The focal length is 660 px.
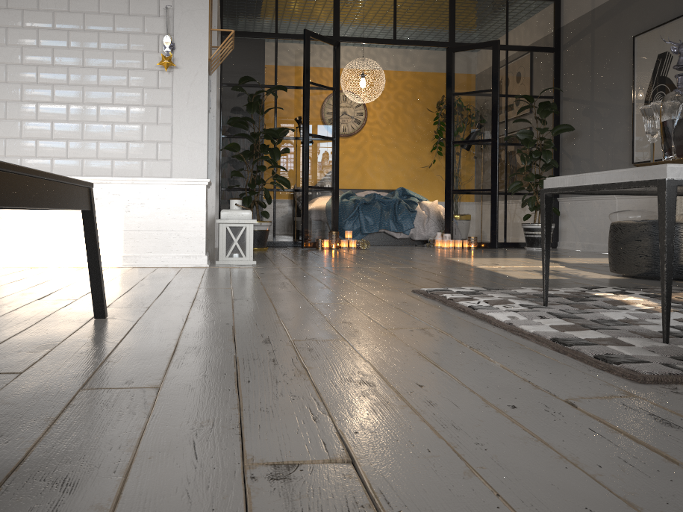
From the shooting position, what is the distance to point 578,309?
248 cm

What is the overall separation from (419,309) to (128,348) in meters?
1.17

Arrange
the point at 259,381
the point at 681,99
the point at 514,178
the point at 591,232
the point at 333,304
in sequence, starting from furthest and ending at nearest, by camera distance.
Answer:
the point at 514,178 → the point at 591,232 → the point at 333,304 → the point at 681,99 → the point at 259,381

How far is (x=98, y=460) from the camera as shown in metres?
0.96

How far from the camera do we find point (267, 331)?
2.05 meters

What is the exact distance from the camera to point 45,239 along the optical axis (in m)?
4.29

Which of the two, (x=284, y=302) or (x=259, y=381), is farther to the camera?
(x=284, y=302)

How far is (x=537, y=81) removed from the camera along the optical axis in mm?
7747

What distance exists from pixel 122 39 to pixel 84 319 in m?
2.70

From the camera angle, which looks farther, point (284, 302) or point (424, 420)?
point (284, 302)

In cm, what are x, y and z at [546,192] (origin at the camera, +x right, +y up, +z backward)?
(77, 24, -248)

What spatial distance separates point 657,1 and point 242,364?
6007mm

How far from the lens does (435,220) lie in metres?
8.02

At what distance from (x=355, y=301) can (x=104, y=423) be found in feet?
5.56

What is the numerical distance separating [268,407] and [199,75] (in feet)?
11.7

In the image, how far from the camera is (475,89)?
7369 mm

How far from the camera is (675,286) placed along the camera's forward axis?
3.57 m

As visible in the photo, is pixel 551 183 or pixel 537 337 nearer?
pixel 537 337

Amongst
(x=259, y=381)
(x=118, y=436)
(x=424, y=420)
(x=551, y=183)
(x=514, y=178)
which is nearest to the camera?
(x=118, y=436)

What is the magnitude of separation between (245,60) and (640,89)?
405 cm

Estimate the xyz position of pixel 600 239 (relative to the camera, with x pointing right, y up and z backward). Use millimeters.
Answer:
(2728, 181, -7026)

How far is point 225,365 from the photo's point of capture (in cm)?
157

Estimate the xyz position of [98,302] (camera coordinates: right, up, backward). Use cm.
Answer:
(-81, -16, -221)
